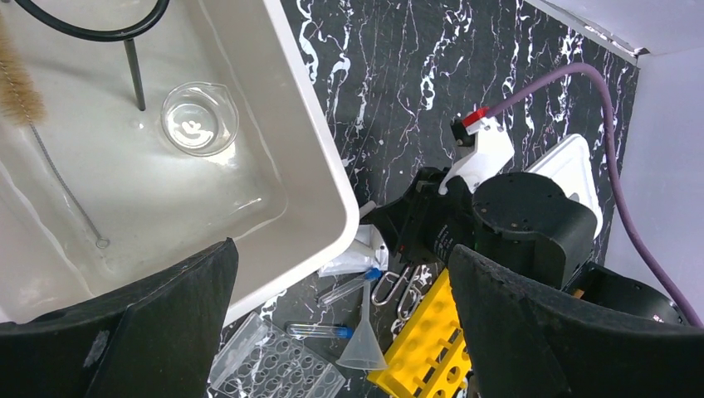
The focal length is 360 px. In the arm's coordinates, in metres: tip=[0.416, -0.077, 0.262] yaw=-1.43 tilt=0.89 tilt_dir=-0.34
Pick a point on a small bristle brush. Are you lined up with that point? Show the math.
Small bristle brush: at (21, 99)
Going straight down, the gripper lands at: (222, 196)
Offset right in the image ≈ -0.148 m
Offset up in the image ≈ 0.082 m
Image right, in the arm's axes = (cos(yaw), sin(yaw)) = (cos(-1.43), sin(-1.43)) = (0.140, -0.990)
Image up, in the arm's axes = (-sin(yaw), cos(yaw)) = (0.990, 0.140)
Move = offset right × image right + offset up × image up = -0.148 × (0.140, -0.990) + 0.082 × (0.990, 0.140) = (0.060, 0.158) m
New position = tip + move = (0.416, -0.077) + (0.060, 0.158) = (0.476, 0.081) m
Length of the move = √(0.060² + 0.158²) = 0.169 m
Lined up (within 0.02 m)? 0.169 ≥ 0.02, so no
